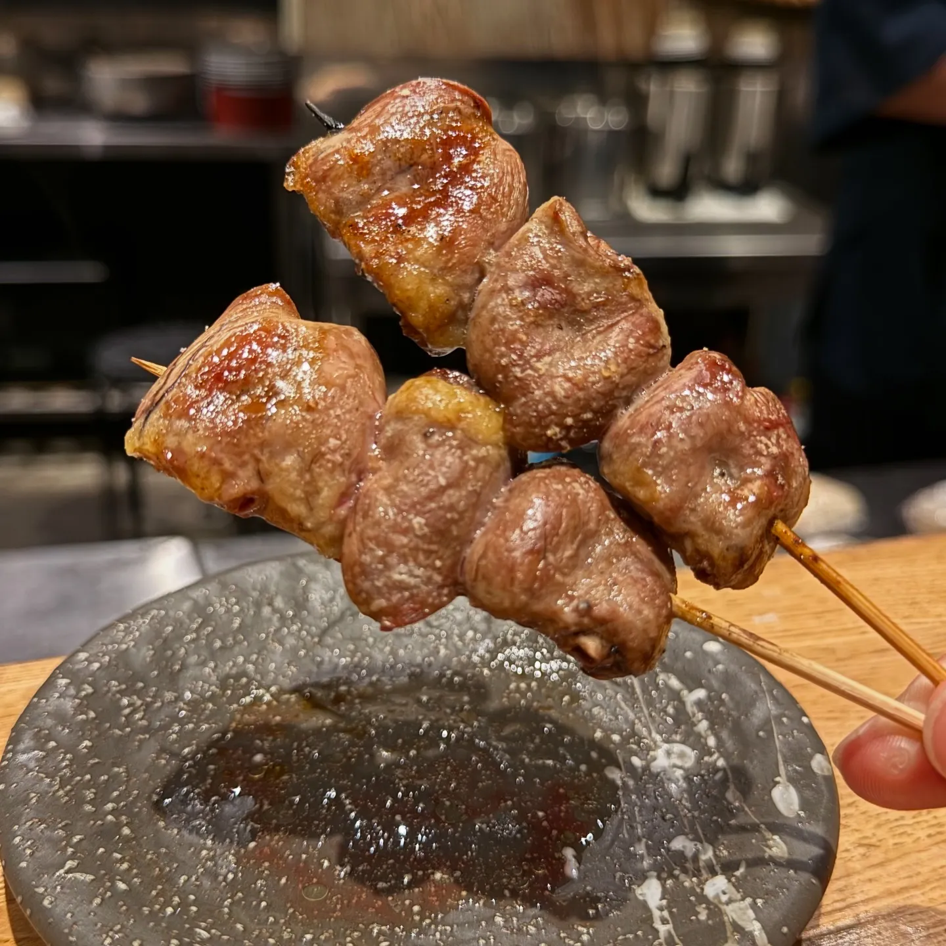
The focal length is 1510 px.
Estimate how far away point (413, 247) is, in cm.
21.1
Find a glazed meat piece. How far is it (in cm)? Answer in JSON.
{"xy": [418, 200], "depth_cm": 21.3}
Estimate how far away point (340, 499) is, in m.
0.21
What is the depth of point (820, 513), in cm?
31.8
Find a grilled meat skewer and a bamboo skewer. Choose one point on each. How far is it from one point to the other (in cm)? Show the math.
Grilled meat skewer: pixel (395, 483), depth ≈ 20.6 cm
Bamboo skewer: pixel (767, 647), depth ≈ 20.9 cm
Gap in the image plane ≈ 5.6 cm
Depth gap = 20.9 - 20.6 = 0.3 cm
Straight-line distance = sqrt(gap in the image plane^2 + depth gap^2) = sqrt(5.6^2 + 0.3^2) = 5.6 cm
